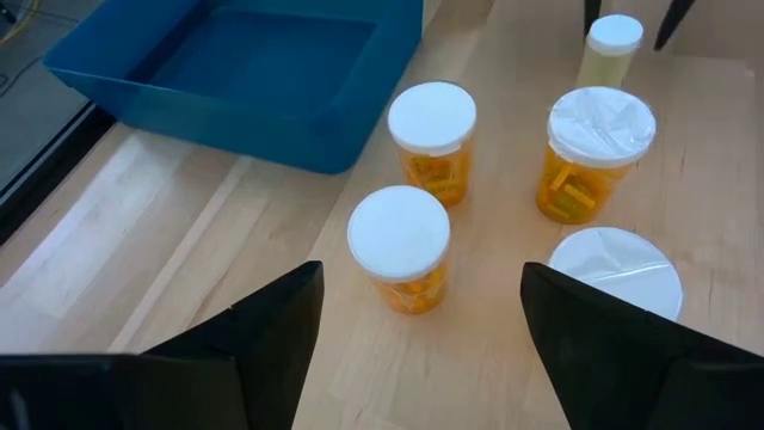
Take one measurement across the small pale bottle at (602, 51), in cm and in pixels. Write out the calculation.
Real size ≈ 2.5 cm
Edges: (586, 47), (631, 58)
Apparent size = sqrt((631 - 586)^2 + (58 - 47)^2) = 46 px
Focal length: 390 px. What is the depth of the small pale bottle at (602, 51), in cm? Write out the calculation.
Distance = focal length * real size / apparent size = 390 * 2.5 / 46 = 21.2 cm
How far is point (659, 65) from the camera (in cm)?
28.4
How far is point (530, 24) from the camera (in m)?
0.33
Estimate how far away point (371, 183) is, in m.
0.27
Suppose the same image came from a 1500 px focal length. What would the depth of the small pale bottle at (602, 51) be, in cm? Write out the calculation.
Distance = focal length * real size / apparent size = 1500 * 2.5 / 46 = 81.5 cm
